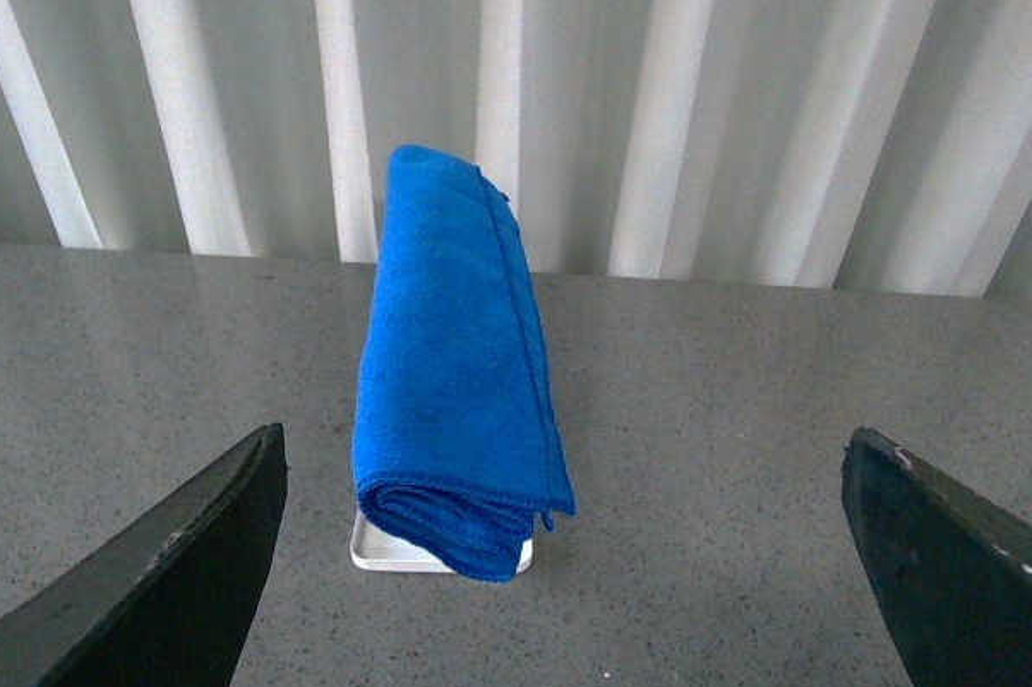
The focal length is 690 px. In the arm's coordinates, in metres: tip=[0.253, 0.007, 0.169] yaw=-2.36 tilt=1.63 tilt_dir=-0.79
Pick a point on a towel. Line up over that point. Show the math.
Towel: at (455, 360)
Where the gripper would land: below the picture
Offset right in the picture ≈ -0.026 m
Offset up in the picture ≈ 0.209 m
Picture right, in the arm's axes = (cos(yaw), sin(yaw)) = (cos(-2.36), sin(-2.36)) = (-0.710, -0.704)
Picture up, in the arm's axes = (-sin(yaw), cos(yaw)) = (0.704, -0.710)
Move = offset right * picture right + offset up * picture up = -0.026 * (-0.710, -0.704) + 0.209 * (0.704, -0.710) = (0.166, -0.130) m
Goal = tip + move = (0.253, 0.007) + (0.166, -0.130) = (0.419, -0.123) m
Length of the move = sqrt(0.166^2 + (-0.130)^2) = 0.211 m
Lined up before moving (within 0.02 m)? 0.211 >= 0.02, so no
